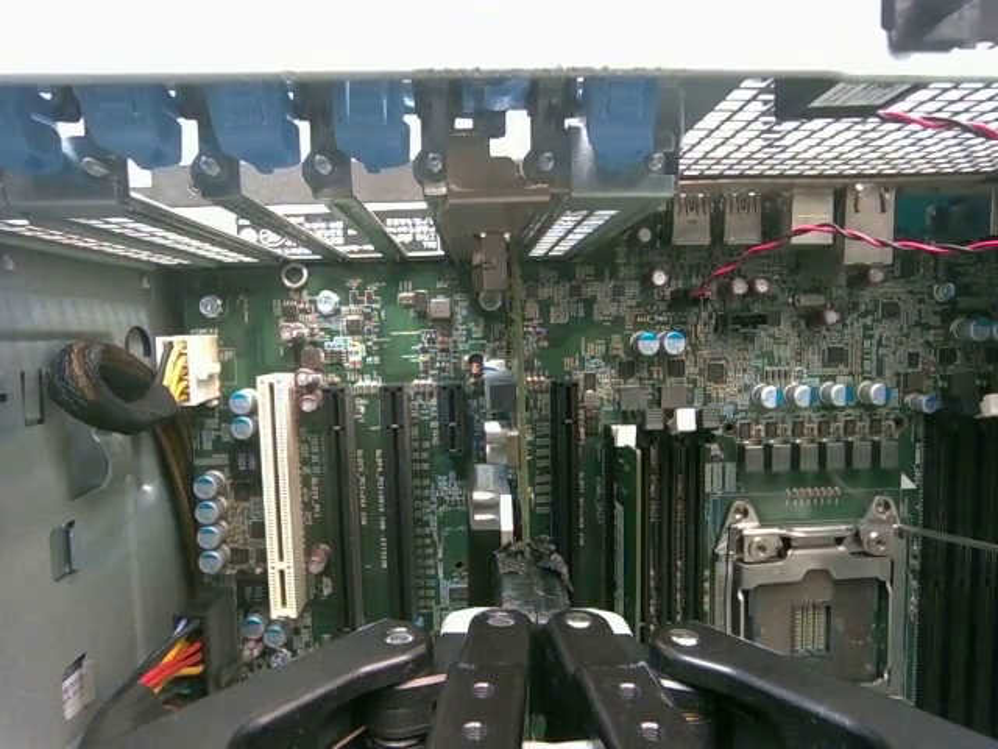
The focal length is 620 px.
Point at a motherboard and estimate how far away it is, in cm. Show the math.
Location: (705, 456)
Endpoints: (198, 432), (921, 457)
Size in the image = √((921 − 198)² + (457 − 432)²) = 723 px
Actual size ≈ 27.2 cm
Distance from the camera = focal length × actual size / size in the image = 620 × 27.2 / 723 = 23.3 cm
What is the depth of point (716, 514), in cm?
23.1
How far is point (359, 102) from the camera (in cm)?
9.8
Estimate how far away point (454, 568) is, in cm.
23.0
